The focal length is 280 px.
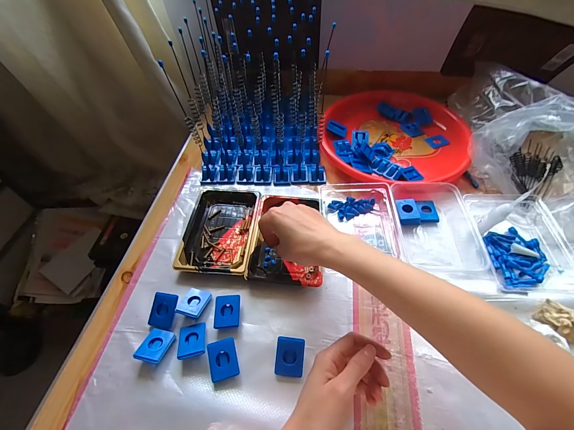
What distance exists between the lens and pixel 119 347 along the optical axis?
0.37 metres

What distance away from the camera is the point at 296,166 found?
21.75 inches

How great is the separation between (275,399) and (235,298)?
13.2 centimetres

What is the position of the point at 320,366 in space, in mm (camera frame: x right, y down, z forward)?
(35, 158, 293)

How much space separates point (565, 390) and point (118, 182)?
3.707ft

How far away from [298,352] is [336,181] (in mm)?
328

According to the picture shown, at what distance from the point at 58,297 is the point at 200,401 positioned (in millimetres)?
879

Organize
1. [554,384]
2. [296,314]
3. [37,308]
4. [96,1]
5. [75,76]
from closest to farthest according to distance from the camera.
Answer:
[554,384]
[296,314]
[96,1]
[75,76]
[37,308]

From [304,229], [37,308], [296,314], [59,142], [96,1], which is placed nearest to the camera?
[304,229]

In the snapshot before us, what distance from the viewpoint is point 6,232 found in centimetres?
88.9

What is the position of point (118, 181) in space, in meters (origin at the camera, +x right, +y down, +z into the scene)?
(-0.586, -0.119, 0.976)

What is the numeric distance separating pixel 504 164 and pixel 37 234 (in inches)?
52.00

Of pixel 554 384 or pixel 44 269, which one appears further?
pixel 44 269

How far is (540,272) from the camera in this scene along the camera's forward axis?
16.17 inches

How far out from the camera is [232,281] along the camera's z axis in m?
0.43

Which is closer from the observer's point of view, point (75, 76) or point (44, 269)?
point (75, 76)

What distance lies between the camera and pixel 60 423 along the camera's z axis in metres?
0.32

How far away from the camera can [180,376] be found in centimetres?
34.8

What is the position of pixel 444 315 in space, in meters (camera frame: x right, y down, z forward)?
(0.138, 0.088, 0.246)

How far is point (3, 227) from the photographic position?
0.88 metres

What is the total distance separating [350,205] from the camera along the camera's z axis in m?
0.50

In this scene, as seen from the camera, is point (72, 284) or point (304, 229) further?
point (72, 284)

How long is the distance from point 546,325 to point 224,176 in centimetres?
53.9
